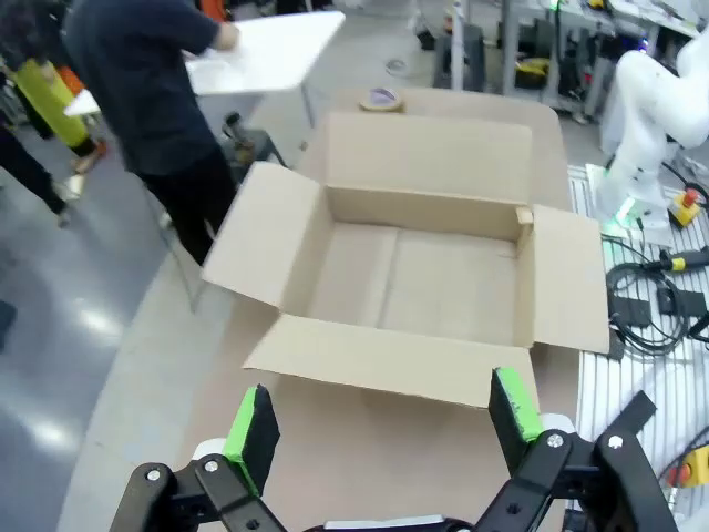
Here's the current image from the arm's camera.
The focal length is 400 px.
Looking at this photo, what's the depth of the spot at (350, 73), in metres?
Around 2.68m.
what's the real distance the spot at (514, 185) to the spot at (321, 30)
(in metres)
Around 1.06m.
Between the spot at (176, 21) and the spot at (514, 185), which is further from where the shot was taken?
The spot at (176, 21).
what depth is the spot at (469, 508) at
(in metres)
Around 0.47m.
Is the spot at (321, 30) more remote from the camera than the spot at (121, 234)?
No.
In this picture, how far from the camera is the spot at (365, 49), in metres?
Around 2.87m.
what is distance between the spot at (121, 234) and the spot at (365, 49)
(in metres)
Around 2.27m.
